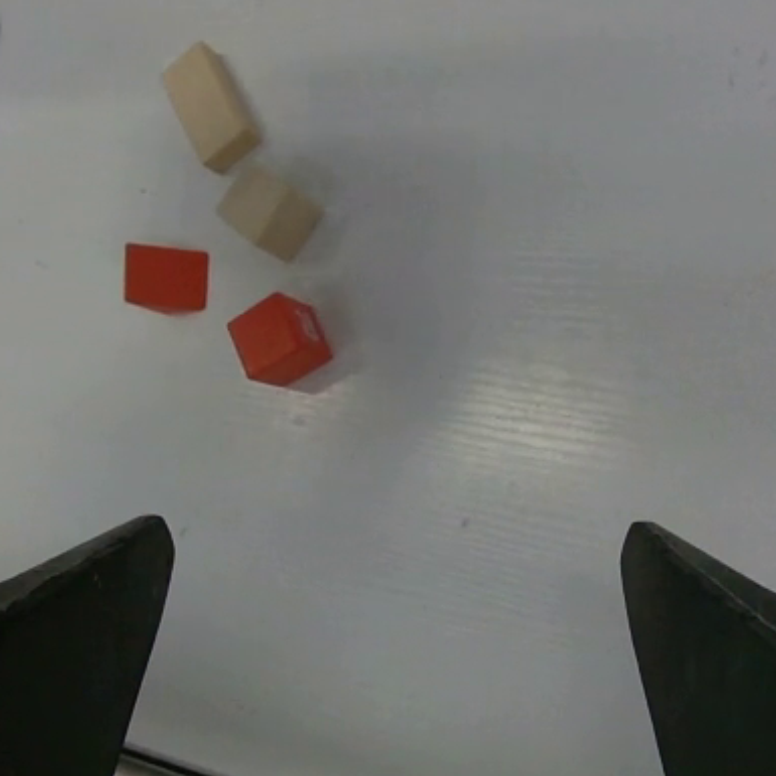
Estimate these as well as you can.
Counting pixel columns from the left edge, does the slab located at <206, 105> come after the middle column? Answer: No
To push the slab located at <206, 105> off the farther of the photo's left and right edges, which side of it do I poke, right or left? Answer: Left
